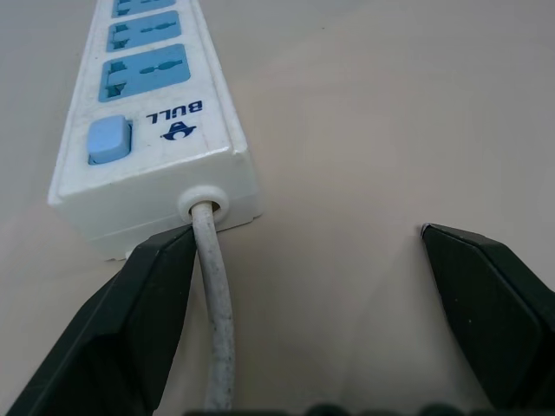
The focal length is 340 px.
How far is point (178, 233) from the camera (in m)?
0.09
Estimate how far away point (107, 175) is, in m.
0.09
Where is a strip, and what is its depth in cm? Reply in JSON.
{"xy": [155, 130], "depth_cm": 10.0}
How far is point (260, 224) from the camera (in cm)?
12.0
